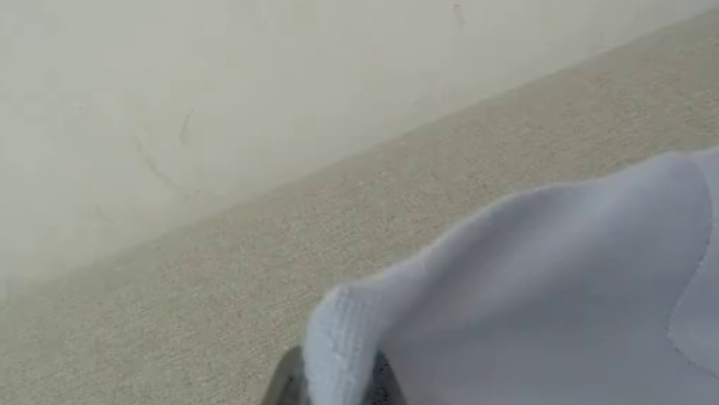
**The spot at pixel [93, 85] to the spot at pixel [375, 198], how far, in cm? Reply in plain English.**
The estimated distance from the spot at pixel [375, 198] to the spot at pixel [93, 85] is 24 cm.

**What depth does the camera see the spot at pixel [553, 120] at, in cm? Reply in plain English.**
Along the camera's viewing axis, the spot at pixel [553, 120] is 41 cm out.

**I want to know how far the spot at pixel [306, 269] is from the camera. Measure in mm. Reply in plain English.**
The z-distance from the camera to the spot at pixel [306, 269] is 359 mm.

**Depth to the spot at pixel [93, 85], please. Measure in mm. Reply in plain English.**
The camera sees the spot at pixel [93, 85] at a depth of 507 mm.

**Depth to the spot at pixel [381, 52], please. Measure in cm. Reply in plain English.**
The distance between the lens and the spot at pixel [381, 52] is 55 cm.

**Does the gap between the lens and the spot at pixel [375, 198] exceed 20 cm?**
yes

